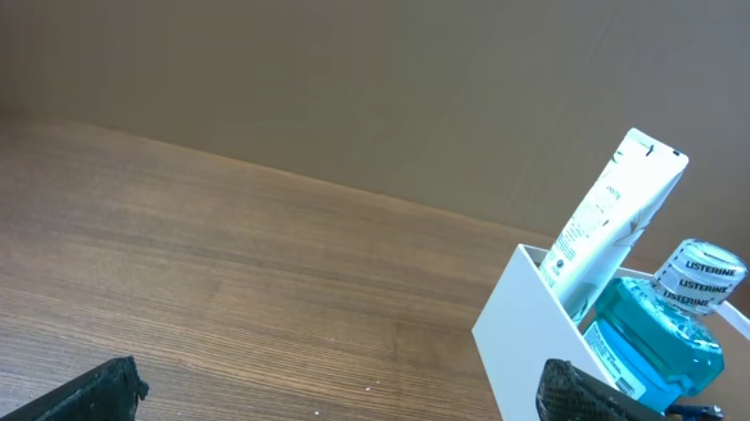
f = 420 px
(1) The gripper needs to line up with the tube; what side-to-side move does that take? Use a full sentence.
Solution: Centering the tool tip on the tube calls for a sideways translation of 19.4cm to the right.
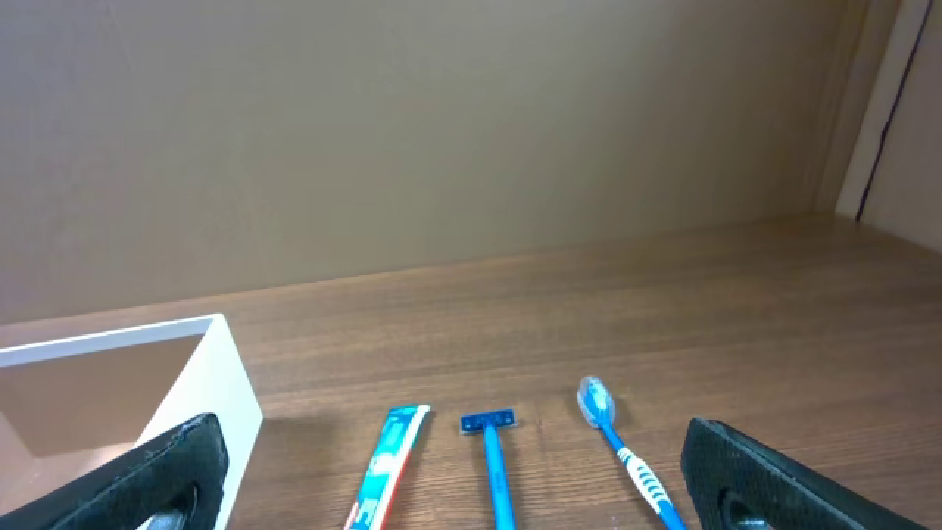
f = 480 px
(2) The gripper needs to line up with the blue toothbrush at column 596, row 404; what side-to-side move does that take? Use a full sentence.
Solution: Centering the tool tip on the blue toothbrush at column 596, row 404 calls for a sideways translation of 9.2cm to the right.
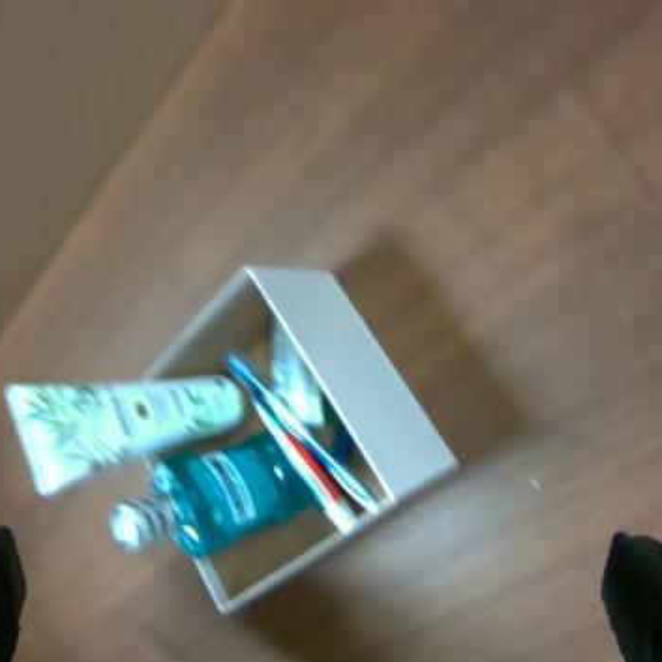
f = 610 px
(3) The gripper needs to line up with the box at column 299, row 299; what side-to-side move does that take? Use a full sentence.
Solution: Centering the tool tip on the box calls for a sideways translation of 2.3cm to the left.
